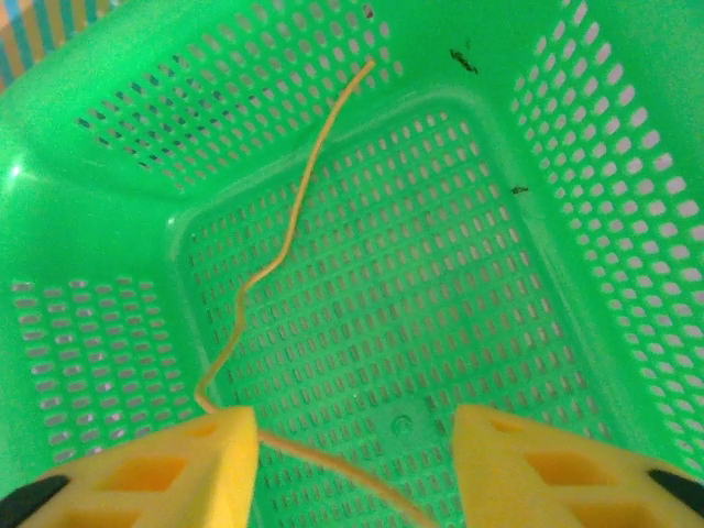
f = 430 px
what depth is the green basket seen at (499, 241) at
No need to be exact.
Approximately 0.20 m.
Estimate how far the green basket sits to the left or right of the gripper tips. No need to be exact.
Right by 0.07 m.
